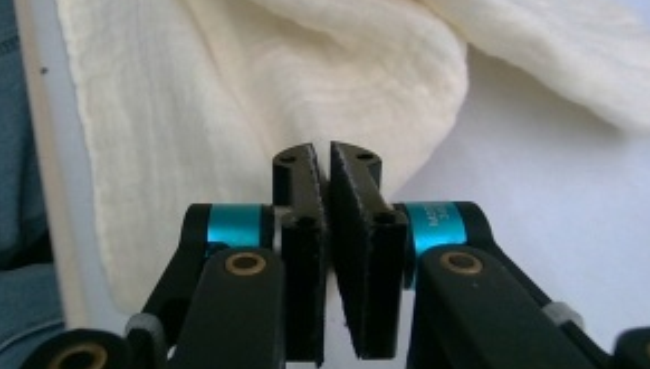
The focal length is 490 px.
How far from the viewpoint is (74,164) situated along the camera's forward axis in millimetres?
156

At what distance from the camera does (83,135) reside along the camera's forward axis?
0.162 m

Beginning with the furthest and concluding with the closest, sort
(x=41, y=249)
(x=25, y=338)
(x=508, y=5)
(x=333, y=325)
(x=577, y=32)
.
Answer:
(x=41, y=249)
(x=25, y=338)
(x=577, y=32)
(x=508, y=5)
(x=333, y=325)

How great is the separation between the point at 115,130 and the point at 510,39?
13.4 cm

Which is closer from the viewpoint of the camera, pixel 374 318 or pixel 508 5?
pixel 374 318

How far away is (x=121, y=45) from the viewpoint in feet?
0.576

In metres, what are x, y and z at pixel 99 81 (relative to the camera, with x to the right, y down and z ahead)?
(-0.084, -0.038, 0.171)

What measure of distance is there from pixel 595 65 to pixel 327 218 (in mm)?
118

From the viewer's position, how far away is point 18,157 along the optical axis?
0.290m

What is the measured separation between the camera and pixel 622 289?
5.90 inches

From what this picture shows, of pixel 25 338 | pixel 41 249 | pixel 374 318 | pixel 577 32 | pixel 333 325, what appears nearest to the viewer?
pixel 374 318

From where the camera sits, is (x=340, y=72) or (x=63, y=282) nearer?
(x=63, y=282)

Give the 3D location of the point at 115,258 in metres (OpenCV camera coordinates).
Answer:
(-0.064, 0.023, 0.143)

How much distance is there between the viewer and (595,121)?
0.578ft

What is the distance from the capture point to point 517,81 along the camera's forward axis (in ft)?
0.599

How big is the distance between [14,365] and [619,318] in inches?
8.83

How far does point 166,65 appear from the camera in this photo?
6.60 inches

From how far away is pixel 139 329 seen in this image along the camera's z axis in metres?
0.059

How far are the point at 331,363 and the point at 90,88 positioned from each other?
12.7 centimetres

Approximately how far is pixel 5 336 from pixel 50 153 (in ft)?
0.348

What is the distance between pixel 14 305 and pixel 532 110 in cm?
24.4

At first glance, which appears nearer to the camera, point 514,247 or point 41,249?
point 514,247

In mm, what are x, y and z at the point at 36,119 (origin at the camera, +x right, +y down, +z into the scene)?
(-104, -23, 164)
